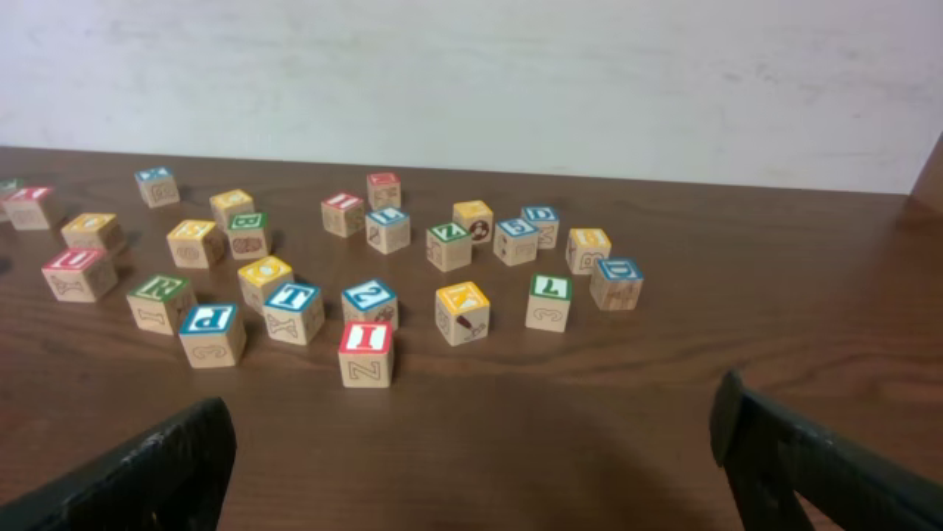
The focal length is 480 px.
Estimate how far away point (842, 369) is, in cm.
33.4
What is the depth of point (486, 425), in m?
0.28
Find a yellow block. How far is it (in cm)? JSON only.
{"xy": [463, 297], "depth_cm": 33.7}
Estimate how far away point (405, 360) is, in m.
0.33
